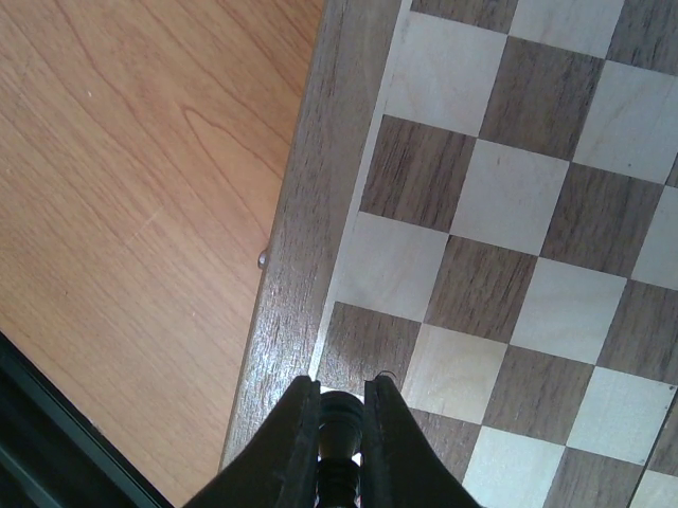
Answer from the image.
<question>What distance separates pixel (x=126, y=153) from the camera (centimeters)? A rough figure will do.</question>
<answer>16 centimeters.</answer>
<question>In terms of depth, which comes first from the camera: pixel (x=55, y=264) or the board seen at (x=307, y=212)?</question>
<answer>The board seen at (x=307, y=212).</answer>
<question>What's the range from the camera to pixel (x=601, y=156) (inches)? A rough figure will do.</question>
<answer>5 inches.</answer>
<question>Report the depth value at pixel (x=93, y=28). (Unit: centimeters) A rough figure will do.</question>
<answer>15 centimeters.</answer>
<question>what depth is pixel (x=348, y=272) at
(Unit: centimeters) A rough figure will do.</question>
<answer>14 centimeters.</answer>
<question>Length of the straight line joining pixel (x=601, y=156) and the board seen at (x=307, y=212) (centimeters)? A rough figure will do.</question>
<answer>9 centimeters.</answer>
